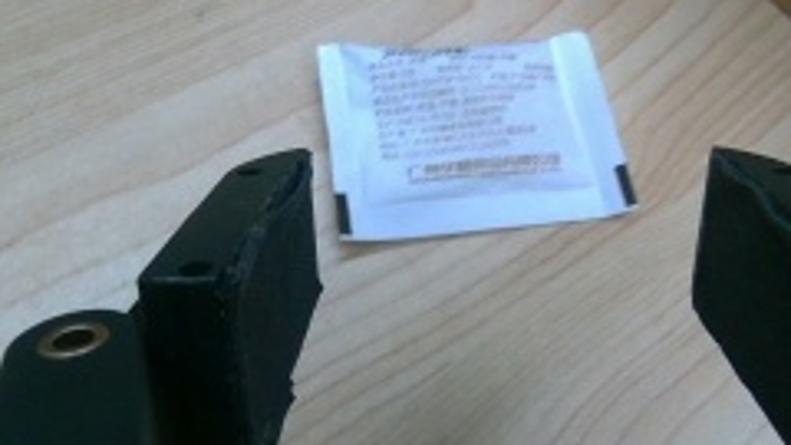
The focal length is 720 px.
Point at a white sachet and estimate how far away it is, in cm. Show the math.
Position in the image: (472, 133)
Edge pixels: (331, 146), (610, 118)
Span in the image = √((610 - 331)² + (146 - 118)²) = 280 px
Physical span ≈ 6.7 cm
Distance = focal length · physical span / span in the image = 720 · 6.7 / 280 = 17.2 cm
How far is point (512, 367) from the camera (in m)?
0.145
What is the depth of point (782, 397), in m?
0.085
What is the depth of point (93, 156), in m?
0.151
